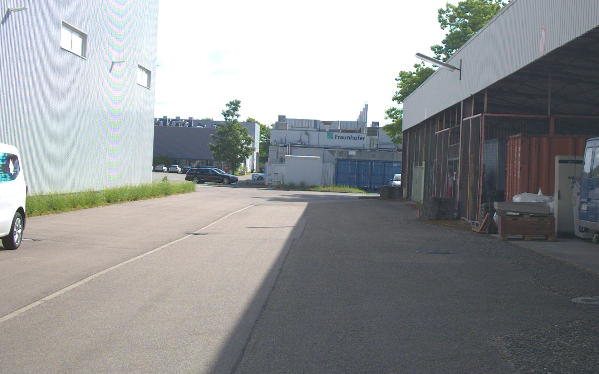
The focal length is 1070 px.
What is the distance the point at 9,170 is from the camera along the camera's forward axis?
17376 millimetres

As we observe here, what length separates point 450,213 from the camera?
34.1 m

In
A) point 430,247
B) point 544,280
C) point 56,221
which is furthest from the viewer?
point 56,221

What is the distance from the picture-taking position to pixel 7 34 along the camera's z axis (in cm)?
3209

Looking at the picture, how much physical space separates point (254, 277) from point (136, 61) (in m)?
38.7

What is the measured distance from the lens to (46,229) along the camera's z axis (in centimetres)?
2313

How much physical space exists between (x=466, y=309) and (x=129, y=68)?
40745 mm

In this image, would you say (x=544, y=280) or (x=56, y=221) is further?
(x=56, y=221)

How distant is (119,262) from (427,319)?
24.5 feet

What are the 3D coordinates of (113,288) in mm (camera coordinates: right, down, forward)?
(-2320, 1316, 13490)

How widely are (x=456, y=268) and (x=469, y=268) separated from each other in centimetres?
26

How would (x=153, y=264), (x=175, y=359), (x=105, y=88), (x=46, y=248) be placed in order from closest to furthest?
(x=175, y=359) → (x=153, y=264) → (x=46, y=248) → (x=105, y=88)

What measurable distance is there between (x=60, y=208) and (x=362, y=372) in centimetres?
2288

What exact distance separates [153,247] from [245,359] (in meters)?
12.1

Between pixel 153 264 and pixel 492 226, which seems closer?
pixel 153 264

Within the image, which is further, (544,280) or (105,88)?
(105,88)

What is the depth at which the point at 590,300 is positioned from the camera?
12983mm

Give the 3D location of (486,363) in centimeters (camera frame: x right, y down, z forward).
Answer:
(153, 145, 863)

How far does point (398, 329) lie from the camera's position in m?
10.4

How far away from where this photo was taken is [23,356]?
8690 mm

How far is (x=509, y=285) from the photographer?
1462 centimetres

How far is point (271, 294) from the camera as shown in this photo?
13.1 m

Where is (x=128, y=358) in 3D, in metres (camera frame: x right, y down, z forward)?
(-1.38, 1.42, 8.70)
